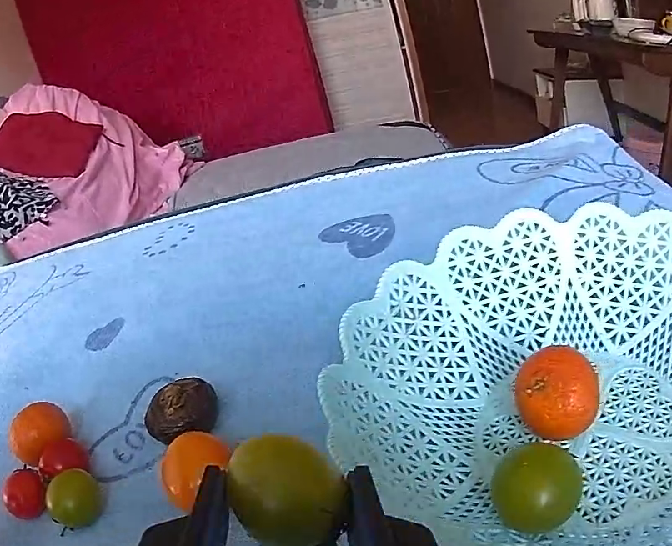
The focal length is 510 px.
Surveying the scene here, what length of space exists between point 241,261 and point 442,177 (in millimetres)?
210

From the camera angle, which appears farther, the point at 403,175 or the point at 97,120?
the point at 97,120

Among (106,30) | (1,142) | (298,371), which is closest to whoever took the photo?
(298,371)

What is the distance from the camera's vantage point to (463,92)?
187.10 inches

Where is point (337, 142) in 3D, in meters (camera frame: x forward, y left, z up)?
(2.149, -0.012, 0.560)

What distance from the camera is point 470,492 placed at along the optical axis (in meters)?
0.188

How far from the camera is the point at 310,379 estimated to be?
0.915ft

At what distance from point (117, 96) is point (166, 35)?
20.21 inches

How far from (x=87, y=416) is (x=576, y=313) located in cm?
29.5

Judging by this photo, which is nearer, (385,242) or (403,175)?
(385,242)

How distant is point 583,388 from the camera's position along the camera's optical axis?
7.15 inches

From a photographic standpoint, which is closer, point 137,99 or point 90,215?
point 90,215

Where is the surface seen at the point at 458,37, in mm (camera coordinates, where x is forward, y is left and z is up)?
(4925, -1315, 2515)

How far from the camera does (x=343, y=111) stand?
329.0 centimetres

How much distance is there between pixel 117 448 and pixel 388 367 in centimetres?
16.0

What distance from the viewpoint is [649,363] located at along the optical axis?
21.9 centimetres

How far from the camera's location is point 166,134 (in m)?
3.049

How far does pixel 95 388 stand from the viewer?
1.017 ft

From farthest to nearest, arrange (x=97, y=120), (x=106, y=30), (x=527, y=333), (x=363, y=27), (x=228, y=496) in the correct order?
(x=363, y=27)
(x=106, y=30)
(x=97, y=120)
(x=527, y=333)
(x=228, y=496)

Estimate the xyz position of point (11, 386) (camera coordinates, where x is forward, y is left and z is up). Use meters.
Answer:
(0.329, 0.248, -0.080)

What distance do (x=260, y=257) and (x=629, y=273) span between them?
283mm

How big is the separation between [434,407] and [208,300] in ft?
0.691

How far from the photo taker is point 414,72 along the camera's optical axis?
3302 millimetres
